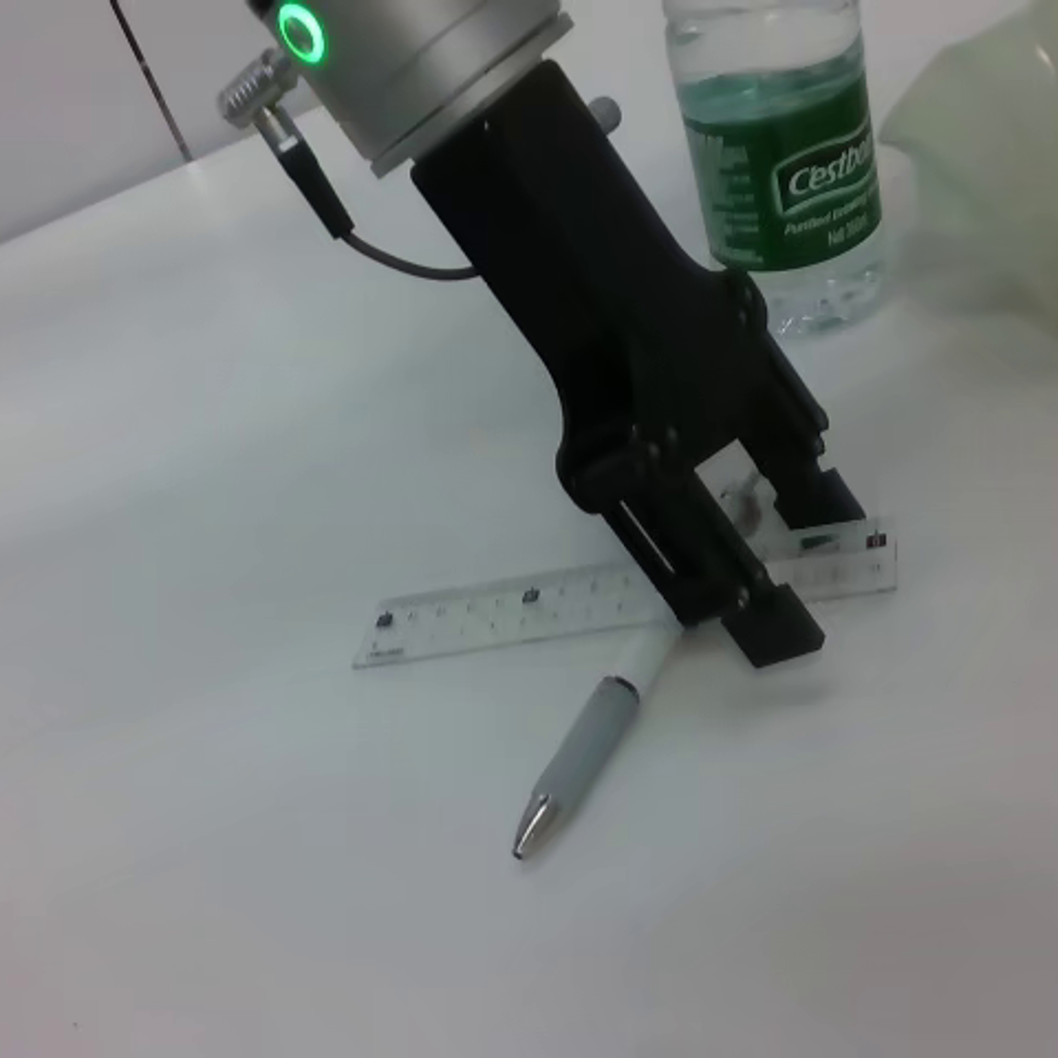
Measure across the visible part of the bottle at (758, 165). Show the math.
Actual span ~ 5.8 cm
Edges: (696, 173), (875, 152)
Span in the image = sqrt((875 - 696)**2 + (173 - 152)**2) = 180 px
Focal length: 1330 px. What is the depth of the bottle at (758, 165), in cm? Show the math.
Depth = focal length * actual span / span in the image = 1330 * 5.8 / 180 = 42.9 cm
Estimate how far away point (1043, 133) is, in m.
0.48
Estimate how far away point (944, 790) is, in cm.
31.2
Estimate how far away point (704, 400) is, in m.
0.32
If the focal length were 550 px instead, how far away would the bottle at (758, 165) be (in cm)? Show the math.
Depth = focal length * actual span / span in the image = 550 * 5.8 / 180 = 17.7 cm
